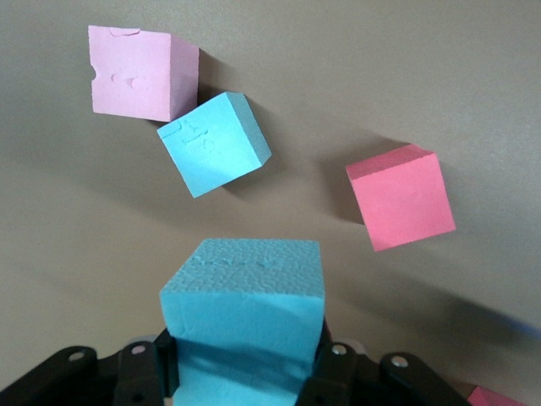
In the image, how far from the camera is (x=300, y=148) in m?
0.292

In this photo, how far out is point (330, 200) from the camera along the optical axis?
0.302m

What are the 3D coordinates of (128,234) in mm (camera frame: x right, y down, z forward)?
(-153, 30, 344)

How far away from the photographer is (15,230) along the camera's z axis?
1.192ft

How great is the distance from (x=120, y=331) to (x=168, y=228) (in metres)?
0.153

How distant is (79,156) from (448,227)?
1.114ft

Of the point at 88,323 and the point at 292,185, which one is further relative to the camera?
the point at 88,323

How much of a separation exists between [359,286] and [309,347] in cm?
22.0

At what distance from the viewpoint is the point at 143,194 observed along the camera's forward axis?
0.328 meters

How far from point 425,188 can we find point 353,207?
81mm

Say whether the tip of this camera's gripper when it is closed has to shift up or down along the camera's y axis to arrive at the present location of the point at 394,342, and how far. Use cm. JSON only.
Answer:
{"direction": "down", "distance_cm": 7.8}

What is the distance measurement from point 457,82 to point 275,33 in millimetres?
152

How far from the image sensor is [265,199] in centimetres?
31.1

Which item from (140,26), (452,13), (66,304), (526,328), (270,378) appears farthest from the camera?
(66,304)

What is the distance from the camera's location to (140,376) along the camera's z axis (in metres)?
0.093

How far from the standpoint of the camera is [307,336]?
0.379 feet

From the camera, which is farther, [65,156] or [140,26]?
[65,156]

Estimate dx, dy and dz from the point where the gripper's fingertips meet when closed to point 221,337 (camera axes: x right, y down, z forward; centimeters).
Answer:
(-0.8, -1.5, -4.5)

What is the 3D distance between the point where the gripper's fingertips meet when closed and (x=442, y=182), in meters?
0.162

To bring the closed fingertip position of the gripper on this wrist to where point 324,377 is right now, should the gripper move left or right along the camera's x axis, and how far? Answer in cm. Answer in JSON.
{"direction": "right", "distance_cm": 2.5}

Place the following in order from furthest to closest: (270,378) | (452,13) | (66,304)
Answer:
1. (66,304)
2. (452,13)
3. (270,378)

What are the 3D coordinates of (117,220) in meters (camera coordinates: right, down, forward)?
(-0.163, 0.014, 0.341)

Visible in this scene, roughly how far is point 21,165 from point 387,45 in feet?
1.219

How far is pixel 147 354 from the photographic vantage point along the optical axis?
0.360ft

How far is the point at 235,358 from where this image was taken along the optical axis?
0.122m

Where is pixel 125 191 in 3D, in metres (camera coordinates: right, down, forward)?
(-0.149, -0.015, 0.329)
